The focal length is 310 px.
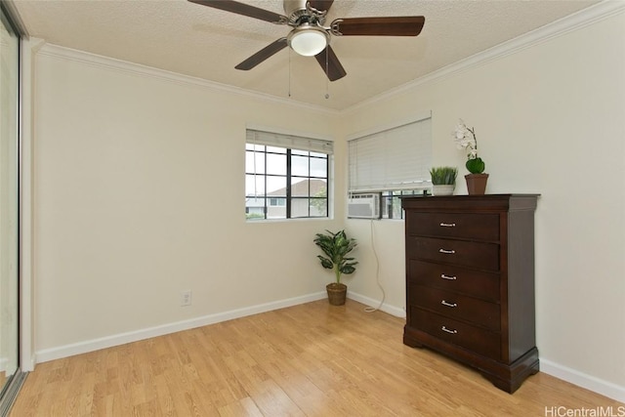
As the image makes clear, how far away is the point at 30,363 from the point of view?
2.17m

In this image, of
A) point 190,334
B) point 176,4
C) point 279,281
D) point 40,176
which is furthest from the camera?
point 279,281

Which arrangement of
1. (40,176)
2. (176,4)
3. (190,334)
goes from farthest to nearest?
(190,334) → (40,176) → (176,4)

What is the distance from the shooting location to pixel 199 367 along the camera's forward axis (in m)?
2.22

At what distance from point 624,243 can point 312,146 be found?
280cm

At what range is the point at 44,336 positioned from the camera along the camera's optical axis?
232 centimetres

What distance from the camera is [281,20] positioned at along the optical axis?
5.18 ft

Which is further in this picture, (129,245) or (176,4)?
(129,245)

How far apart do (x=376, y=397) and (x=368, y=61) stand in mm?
2450

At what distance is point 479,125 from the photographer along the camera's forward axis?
252cm

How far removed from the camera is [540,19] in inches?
78.8

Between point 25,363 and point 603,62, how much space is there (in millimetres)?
4261

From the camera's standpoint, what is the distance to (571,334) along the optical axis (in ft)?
6.64

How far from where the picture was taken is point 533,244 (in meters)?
2.17

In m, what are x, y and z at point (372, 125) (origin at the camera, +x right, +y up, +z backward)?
(0.67, 0.93, -3.46)

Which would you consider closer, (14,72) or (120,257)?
(14,72)

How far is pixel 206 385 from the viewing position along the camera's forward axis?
79.1 inches

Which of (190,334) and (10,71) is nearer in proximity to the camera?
(10,71)

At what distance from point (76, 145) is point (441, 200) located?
2825 millimetres

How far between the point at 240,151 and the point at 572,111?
8.87ft

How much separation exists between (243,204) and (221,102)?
3.43 feet

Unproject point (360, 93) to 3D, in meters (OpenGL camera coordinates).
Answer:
(0.51, 1.22, -3.28)

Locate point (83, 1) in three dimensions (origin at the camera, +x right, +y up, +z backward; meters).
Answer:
(-1.36, 1.23, -1.84)
